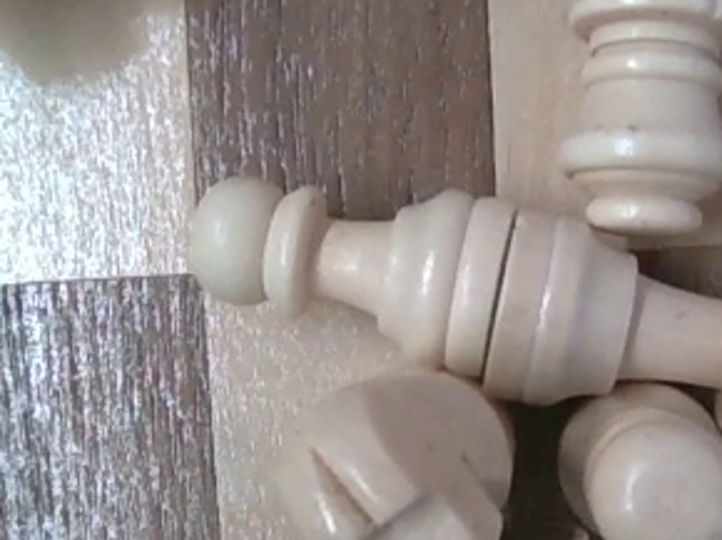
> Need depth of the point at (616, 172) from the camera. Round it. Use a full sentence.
The camera's distance to the point at (616, 172) comes out to 0.08 metres.
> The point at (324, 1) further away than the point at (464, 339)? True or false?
True.
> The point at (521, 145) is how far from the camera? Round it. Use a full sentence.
In camera coordinates, the point at (521, 145) has a depth of 0.10 metres.
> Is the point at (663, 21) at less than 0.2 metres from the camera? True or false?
True.
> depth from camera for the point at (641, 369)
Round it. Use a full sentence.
The point at (641, 369) lies at roughly 0.08 metres from the camera.
